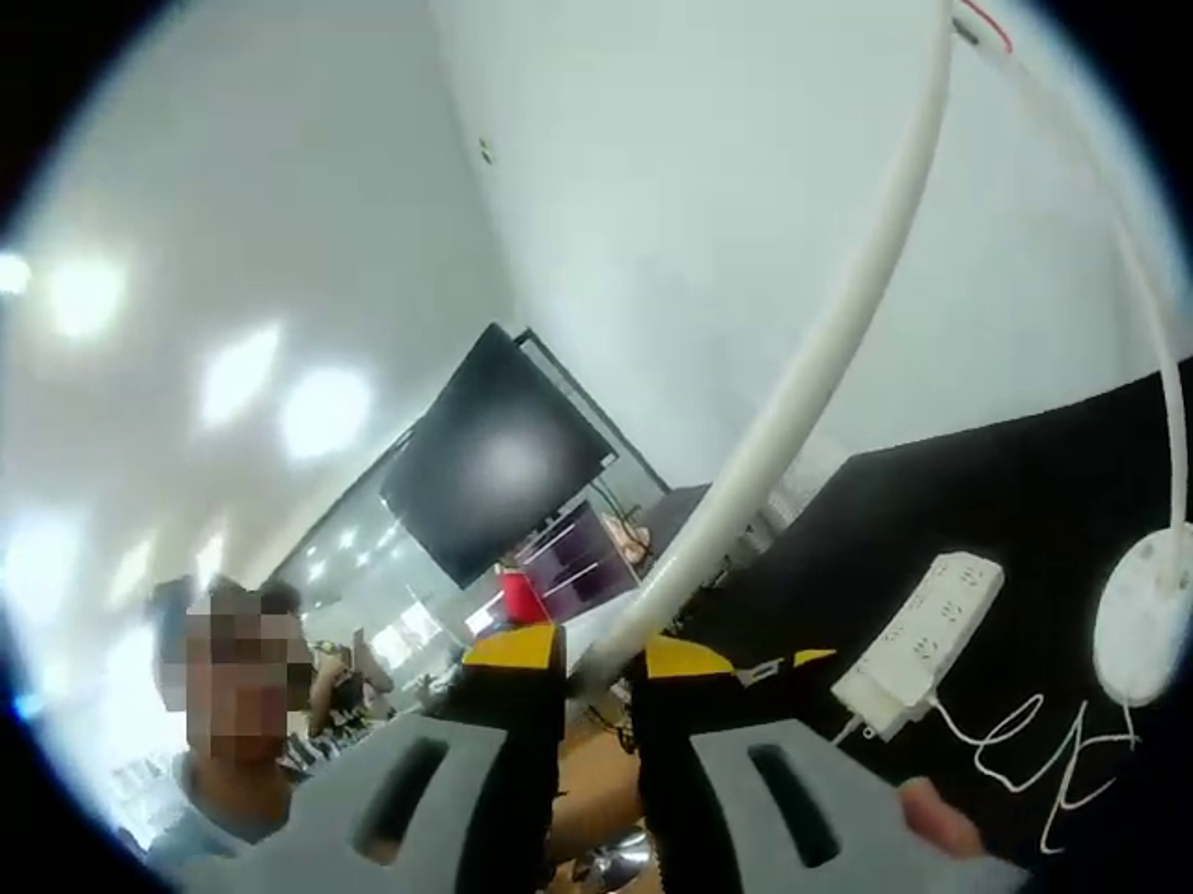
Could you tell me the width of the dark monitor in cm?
36.7
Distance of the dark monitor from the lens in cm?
82.1
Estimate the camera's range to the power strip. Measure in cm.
23.9
